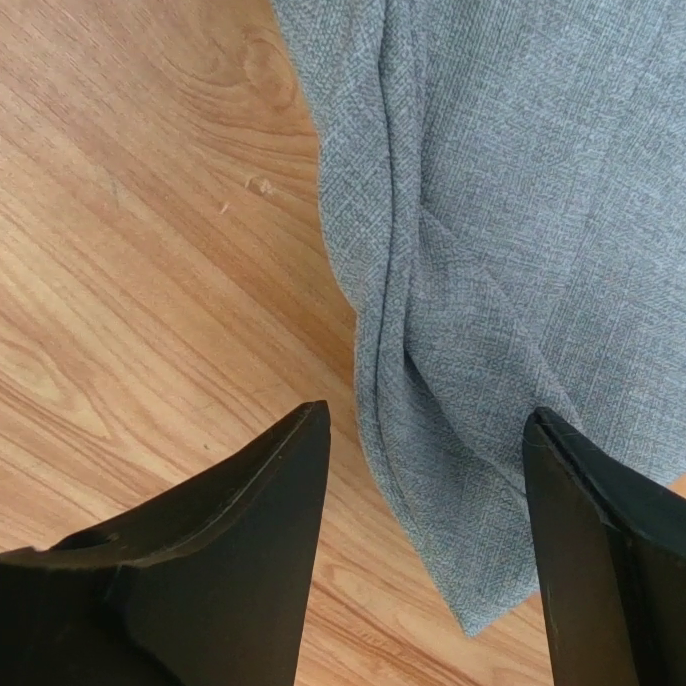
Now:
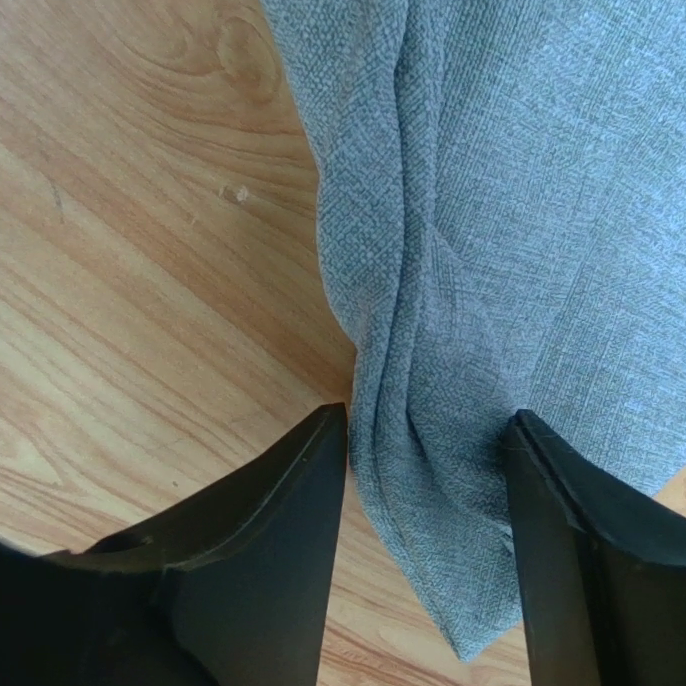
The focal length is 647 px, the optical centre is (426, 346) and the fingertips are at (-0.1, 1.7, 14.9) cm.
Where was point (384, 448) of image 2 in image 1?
[385, 412]
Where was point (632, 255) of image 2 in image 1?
[634, 251]
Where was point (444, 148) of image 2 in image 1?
[435, 144]
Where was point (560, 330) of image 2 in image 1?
[564, 320]
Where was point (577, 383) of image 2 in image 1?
[582, 371]
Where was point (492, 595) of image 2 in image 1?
[497, 571]
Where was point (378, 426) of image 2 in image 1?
[378, 390]
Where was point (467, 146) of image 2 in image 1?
[458, 143]
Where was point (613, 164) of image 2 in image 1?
[606, 163]
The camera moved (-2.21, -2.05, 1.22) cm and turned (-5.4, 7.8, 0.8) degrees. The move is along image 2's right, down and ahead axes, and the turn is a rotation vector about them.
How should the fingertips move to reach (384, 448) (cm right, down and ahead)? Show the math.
In image 1: (385, 412)
Lens distortion: small
With the camera's turn undone = (385, 412) rotated by (5.4, -7.8, -0.8) degrees = (296, 353)
Disparity in y = 353 - 448 = -95 px
Pixels from centre = 353 - 346 = 7 px
Depth = (focal length * move down - pixels from centre * move ahead) / disparity = (647 * (-2.05) - 7 * 1.22) / (-95) = (-1326.35 - 8.54) / (-95) = -1334.89 / (-95) = 14.1 cm
Right of the camera = (x - centre x) * depth / focal length = (384 - 426) * 14.1 / 647 = -0.9 cm
Down from the camera = (y - centre y) * depth / focal length = (448 - 346) * 14.1 / 647 = 2.2 cm
Offset = (right, down, depth) - fingertips = (-0.9, 2.2, 14.1) - (-0.1, 1.7, 14.9) = (-0.8, 0.5, -0.8) cm
Would closing now pinch that exact spot? yes
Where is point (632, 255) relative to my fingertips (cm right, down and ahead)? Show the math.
In image 1: (634, 251)
Lens distortion: small
With the camera's turn undone = (634, 251) rotated by (5.4, -7.8, -0.8) degrees = (541, 190)
Disparity in x = 541 - 632 = -91 px
Pixels from centre = 541 - 426 = 115 px
Depth = (focal length * move right - pixels from centre * move ahead) / disparity = (647 * (-2.21) - 115 * 1.22) / (-91) = (-1429.87 - 140.3) / (-91) = -1570.17 / (-91) = 17.3 cm
Right of the camera = (x - centre x) * depth / focal length = (632 - 426) * 17.3 / 647 = 5.5 cm
Down from the camera = (y - centre y) * depth / focal length = (255 - 346) * 17.3 / 647 = -2.4 cm
Offset = (right, down, depth) - fingertips = (5.5, -2.4, 17.3) - (-0.1, 1.7, 14.9) = (5.6, -4.1, 2.4) cm
Would closing now pinch that exact spot? no
